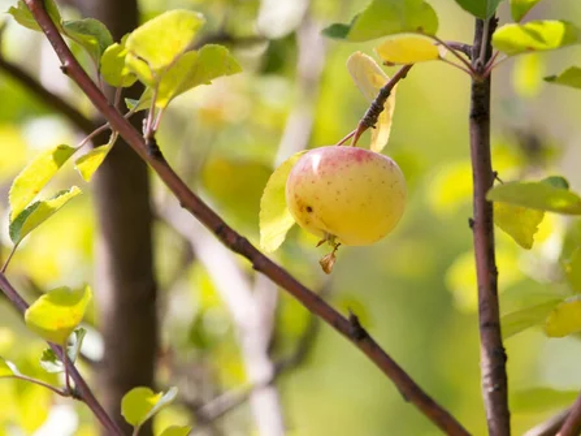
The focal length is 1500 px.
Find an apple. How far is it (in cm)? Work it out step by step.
Location: (346, 194)
Opposite edges: (286, 185), (404, 203)
Size in pixels = √((404 - 286)² + (203 - 185)²) = 119 px
Actual size ≈ 5.0 cm
Depth = focal length · actual size / size in pixels = 1500 · 5.0 / 119 = 63.0 cm
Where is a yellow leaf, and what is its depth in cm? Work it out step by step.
Location: (371, 90)
Opposite edges: (360, 52), (386, 143)
Size in pixels = √((386 - 360)² + (143 - 52)²) = 95 px
Actual size ≈ 4.1 cm
Depth = focal length · actual size / size in pixels = 1500 · 4.1 / 95 = 64.7 cm
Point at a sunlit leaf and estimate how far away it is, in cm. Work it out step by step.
Location: (389, 16)
Opposite edges: (324, 33), (432, 7)
Size in pixels = √((432 - 324)² + (33 - 7)²) = 111 px
Actual size ≈ 4.1 cm
Depth = focal length · actual size / size in pixels = 1500 · 4.1 / 111 = 55.4 cm
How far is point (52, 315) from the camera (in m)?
0.597
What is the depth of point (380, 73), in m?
0.654
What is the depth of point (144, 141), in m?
0.588
